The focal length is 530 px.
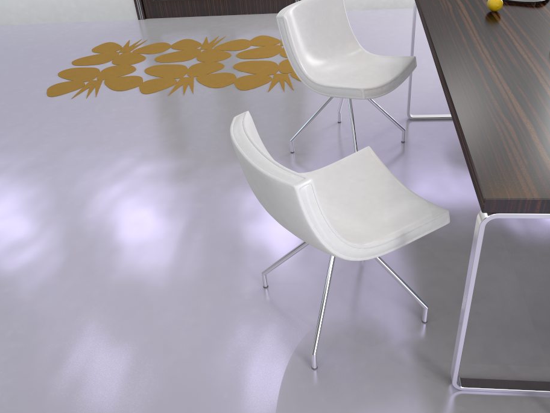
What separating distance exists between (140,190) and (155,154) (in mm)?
399

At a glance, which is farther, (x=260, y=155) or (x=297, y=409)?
(x=297, y=409)

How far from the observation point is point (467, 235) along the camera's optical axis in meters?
2.42

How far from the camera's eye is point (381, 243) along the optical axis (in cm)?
168

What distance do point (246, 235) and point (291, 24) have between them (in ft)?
3.68

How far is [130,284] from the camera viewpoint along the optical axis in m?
2.35

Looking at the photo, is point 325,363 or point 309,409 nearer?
point 309,409

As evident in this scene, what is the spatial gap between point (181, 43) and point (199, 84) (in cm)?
107

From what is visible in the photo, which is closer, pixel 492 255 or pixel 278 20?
pixel 492 255

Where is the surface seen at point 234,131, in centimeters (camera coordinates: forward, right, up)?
(171, -13, 24)

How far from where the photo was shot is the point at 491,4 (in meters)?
2.50

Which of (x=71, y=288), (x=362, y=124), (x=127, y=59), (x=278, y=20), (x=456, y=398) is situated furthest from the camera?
(x=127, y=59)

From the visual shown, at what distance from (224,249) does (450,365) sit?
1120mm

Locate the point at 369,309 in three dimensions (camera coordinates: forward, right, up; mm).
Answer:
(2108, 376, -407)

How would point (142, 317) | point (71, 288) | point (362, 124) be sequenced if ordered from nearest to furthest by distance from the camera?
1. point (142, 317)
2. point (71, 288)
3. point (362, 124)

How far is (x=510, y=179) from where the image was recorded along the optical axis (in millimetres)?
1388

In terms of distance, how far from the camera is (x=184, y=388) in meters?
1.88

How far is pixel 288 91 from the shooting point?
3908mm

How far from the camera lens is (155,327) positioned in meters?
2.13

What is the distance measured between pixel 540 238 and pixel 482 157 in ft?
3.60

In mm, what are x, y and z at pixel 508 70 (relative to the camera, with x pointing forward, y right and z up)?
(1965, 864, 504)

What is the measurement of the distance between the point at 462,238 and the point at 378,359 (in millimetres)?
802

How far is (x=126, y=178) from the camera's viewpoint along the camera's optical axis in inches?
122
